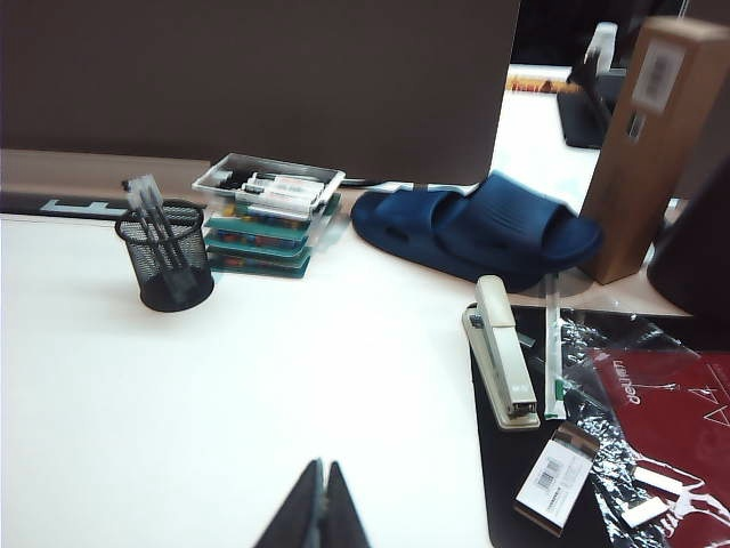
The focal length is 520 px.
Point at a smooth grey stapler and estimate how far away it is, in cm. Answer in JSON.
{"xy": [487, 324], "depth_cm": 52.1}
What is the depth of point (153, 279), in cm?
58.1
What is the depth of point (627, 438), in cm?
46.1
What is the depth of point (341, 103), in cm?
74.5
